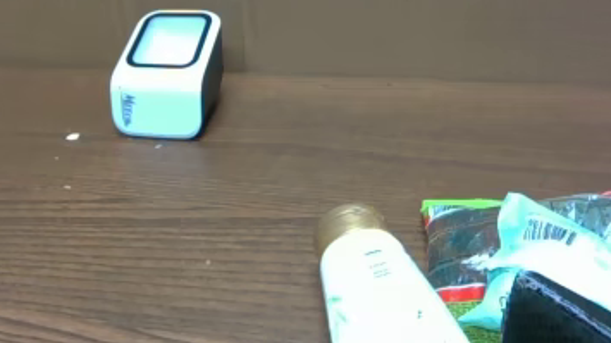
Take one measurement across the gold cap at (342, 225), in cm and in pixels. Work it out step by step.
Physical span ≈ 4.0 cm
Opposite edges: (315, 237), (376, 211)
Apparent span = √((376 − 315)² + (237 − 211)²) = 66 px
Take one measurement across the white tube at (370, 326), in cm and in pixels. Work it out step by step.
Physical span ≈ 5.8 cm
Opposite edges: (332, 342), (439, 298)
Apparent span = √((439 − 332)² + (342 − 298)²) = 116 px
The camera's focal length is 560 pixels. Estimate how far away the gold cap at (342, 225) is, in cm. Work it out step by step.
Depth = focal length × physical span ÷ apparent span = 560 × 4.0 ÷ 66 = 33.9 cm
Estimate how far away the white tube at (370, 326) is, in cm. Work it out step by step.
Depth = focal length × physical span ÷ apparent span = 560 × 5.8 ÷ 116 = 28.0 cm
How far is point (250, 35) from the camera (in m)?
0.654
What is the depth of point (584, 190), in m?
0.415
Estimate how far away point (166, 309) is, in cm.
34.2
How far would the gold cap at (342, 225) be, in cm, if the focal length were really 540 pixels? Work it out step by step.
Depth = focal length × physical span ÷ apparent span = 540 × 4.0 ÷ 66 = 32.7 cm
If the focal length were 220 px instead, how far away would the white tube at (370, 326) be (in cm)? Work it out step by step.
Depth = focal length × physical span ÷ apparent span = 220 × 5.8 ÷ 116 = 11.0 cm
